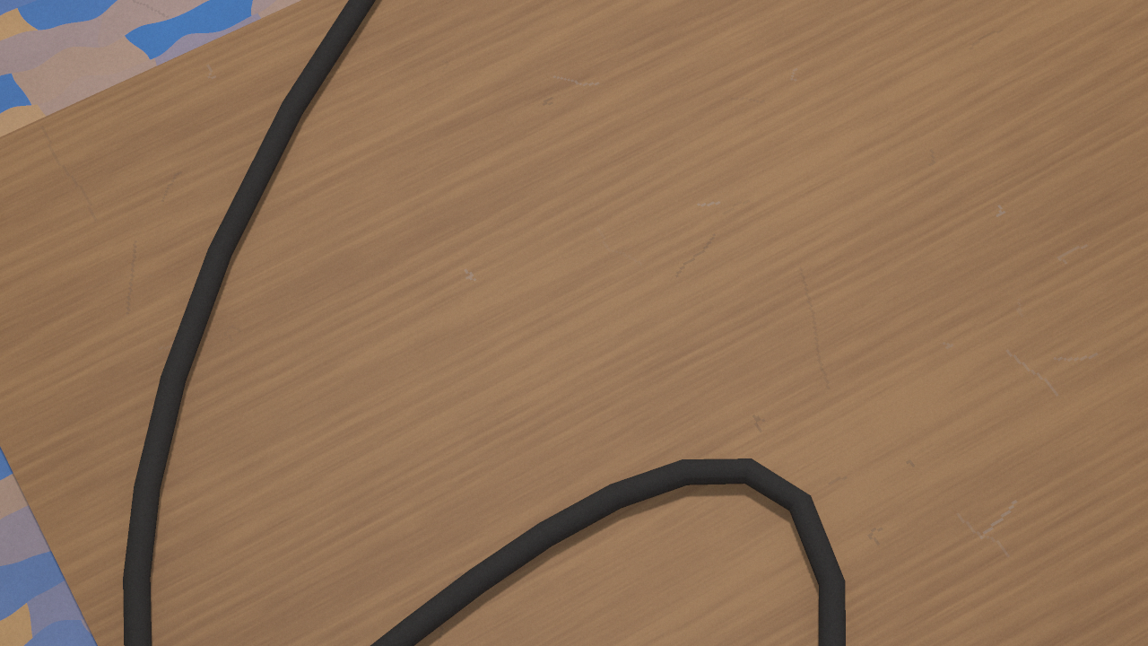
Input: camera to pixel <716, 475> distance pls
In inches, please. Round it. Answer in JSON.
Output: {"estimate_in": 15}
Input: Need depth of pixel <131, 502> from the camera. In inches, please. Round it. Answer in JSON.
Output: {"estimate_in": 15}
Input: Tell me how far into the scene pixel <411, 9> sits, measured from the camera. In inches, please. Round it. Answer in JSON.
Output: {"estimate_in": 17}
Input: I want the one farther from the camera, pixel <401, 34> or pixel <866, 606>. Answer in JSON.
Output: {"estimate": "pixel <401, 34>"}
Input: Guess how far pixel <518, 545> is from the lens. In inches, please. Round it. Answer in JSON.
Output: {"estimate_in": 15}
